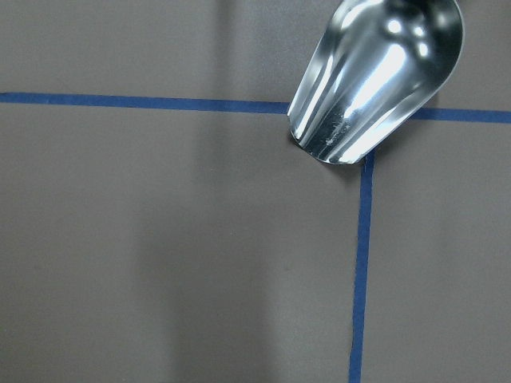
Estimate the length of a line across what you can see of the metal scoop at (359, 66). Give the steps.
Real size ≈ 9.4 cm
Edges: (317, 45), (427, 100)
Size in pixels = √((427 - 317)² + (100 - 45)²) = 123 px
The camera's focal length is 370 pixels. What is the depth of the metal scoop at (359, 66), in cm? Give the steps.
Distance from the camera = focal length · real size / size in pixels = 370 · 9.4 / 123 = 28.3 cm
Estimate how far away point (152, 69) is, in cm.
32.7
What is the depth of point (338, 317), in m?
0.31
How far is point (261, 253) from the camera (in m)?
0.32
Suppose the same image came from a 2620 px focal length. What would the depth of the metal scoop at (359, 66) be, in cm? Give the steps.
Distance from the camera = focal length · real size / size in pixels = 2620 · 9.4 / 123 = 200.2 cm
